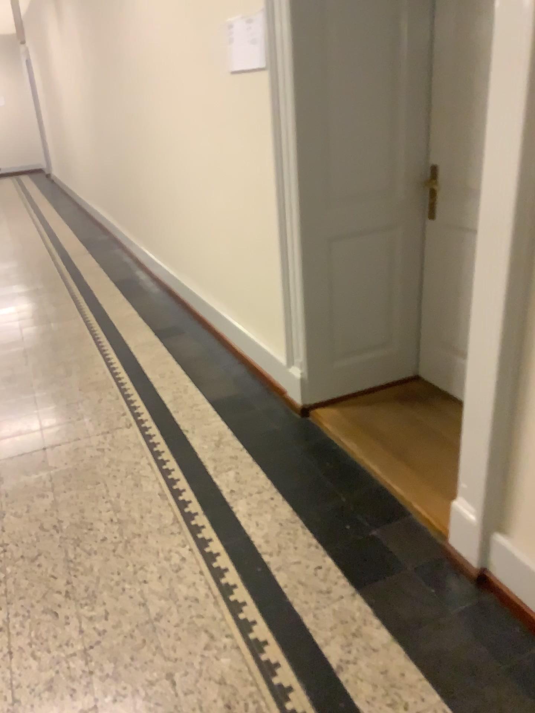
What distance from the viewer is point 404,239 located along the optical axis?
2.67 m

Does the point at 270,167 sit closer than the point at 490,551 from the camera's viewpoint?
No

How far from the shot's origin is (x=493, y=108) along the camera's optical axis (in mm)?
1363

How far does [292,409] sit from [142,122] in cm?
292

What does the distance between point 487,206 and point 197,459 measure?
5.23 ft

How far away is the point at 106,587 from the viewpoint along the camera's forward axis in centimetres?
190

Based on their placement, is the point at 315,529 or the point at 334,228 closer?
the point at 315,529

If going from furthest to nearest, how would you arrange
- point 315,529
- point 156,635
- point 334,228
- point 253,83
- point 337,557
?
point 253,83 → point 334,228 → point 315,529 → point 337,557 → point 156,635

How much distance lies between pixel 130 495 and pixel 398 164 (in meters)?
1.77

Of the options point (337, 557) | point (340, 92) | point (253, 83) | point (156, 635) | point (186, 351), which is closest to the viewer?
point (156, 635)

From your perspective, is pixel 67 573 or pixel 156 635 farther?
pixel 67 573

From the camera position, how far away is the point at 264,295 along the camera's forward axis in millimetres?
3033

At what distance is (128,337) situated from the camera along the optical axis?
12.8 ft

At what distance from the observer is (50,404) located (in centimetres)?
310

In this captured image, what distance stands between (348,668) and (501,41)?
1.59 meters

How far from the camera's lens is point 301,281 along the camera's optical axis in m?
2.58

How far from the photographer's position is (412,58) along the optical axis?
237cm

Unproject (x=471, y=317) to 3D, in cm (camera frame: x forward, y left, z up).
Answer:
(165, -57, 9)

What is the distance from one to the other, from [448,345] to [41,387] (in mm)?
2188

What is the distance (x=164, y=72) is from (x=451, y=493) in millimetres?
3175

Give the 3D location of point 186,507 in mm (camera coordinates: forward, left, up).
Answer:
(2246, 304, -604)

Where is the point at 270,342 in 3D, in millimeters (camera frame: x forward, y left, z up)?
(3096, -21, 32)

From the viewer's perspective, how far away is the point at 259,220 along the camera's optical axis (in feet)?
9.62
